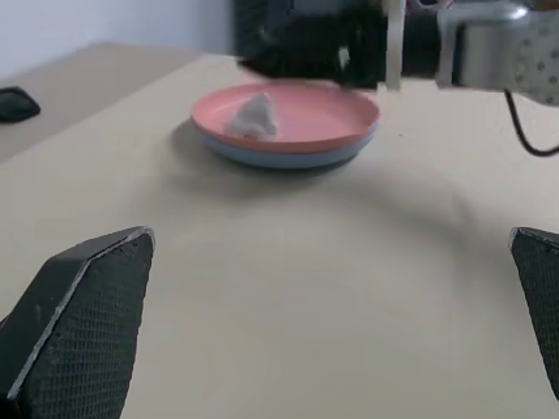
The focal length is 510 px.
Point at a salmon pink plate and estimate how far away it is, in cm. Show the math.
Pixel: (318, 118)
Edge pixels: (192, 118), (378, 118)
Size in pixels = 378 - 192 = 186 px
Actual size ~ 18.8 cm
Depth = focal length * actual size / size in pixels = 510 * 18.8 / 186 = 51.5 cm
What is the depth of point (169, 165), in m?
0.483
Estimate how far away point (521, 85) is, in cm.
35.4
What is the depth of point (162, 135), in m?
0.542
